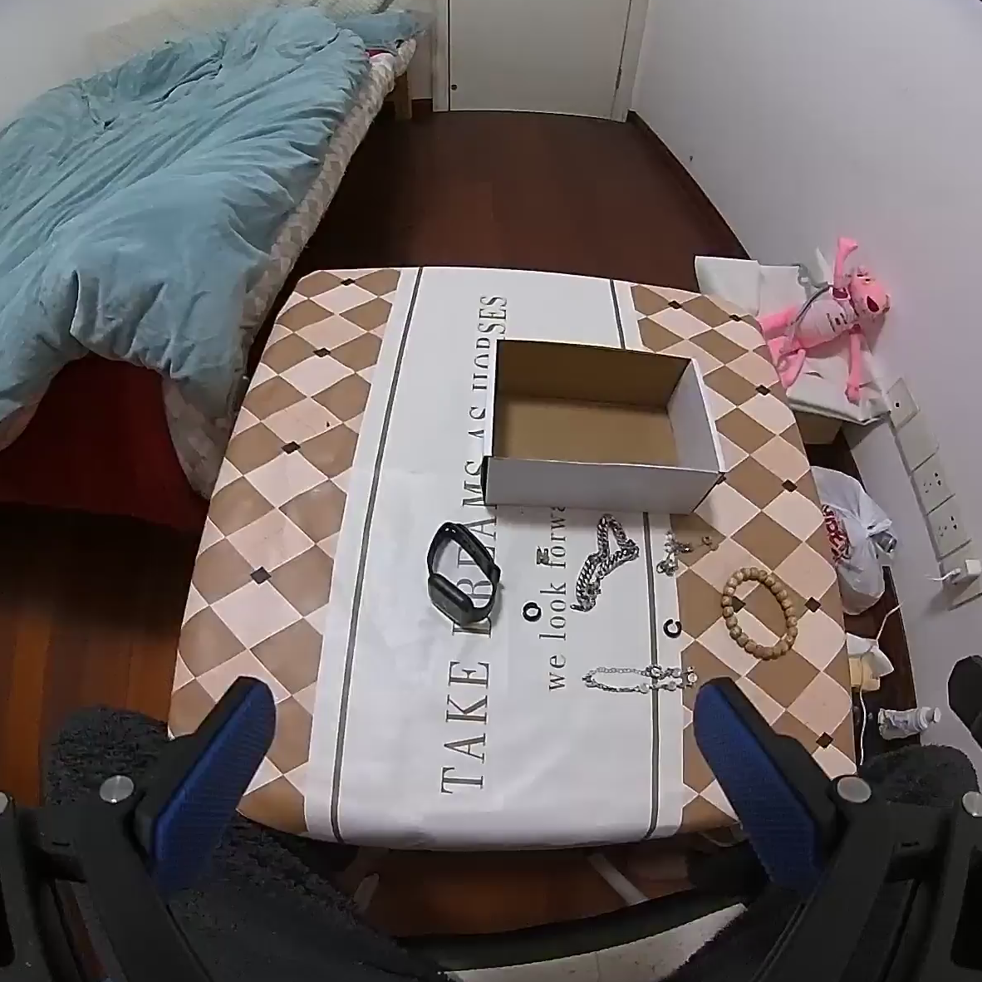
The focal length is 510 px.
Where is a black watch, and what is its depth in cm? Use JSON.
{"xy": [446, 596], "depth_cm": 35.7}
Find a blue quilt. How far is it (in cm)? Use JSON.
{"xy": [114, 224], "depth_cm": 36.3}
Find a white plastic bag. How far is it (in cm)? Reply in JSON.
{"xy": [861, 535], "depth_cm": 71.1}
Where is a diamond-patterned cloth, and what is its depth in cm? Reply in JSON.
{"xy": [262, 576], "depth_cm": 38.5}
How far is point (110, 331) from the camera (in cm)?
38.3
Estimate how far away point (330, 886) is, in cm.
28.1
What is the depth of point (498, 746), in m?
0.337
